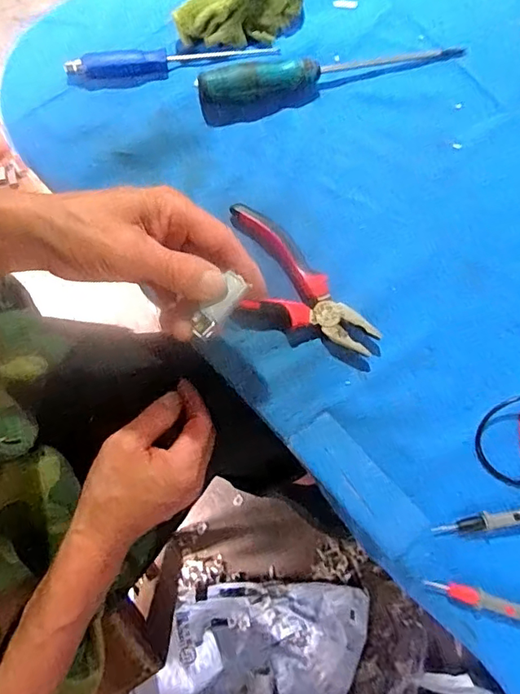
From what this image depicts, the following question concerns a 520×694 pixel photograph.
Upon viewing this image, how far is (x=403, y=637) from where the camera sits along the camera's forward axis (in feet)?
3.225

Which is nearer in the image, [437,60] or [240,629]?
[437,60]

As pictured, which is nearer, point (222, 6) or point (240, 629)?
point (222, 6)

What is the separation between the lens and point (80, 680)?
452 mm

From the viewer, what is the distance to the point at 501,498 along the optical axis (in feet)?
1.384

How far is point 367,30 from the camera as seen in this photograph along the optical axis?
0.470 m

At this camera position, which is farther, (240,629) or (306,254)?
(240,629)

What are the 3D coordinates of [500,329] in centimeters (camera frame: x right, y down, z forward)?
(19.5, -2.0, 44.8)

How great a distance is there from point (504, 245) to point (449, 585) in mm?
279

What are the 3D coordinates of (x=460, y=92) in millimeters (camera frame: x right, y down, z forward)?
(181, -240, 474)

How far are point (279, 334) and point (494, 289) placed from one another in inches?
7.44

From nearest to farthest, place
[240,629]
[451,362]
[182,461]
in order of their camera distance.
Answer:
[182,461] → [451,362] → [240,629]

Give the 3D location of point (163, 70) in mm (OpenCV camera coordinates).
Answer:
(-90, -256, 442)

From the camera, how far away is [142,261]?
306 millimetres

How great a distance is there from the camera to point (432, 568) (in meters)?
0.409

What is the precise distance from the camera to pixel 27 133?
42.9cm

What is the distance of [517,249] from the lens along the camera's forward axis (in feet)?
1.515

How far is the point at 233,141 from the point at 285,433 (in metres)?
0.257

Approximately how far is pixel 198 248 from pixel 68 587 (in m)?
0.254

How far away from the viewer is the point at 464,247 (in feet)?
1.502

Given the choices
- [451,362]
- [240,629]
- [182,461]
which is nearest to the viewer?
[182,461]

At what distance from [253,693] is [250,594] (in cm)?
16.6

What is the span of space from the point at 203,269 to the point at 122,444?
162mm
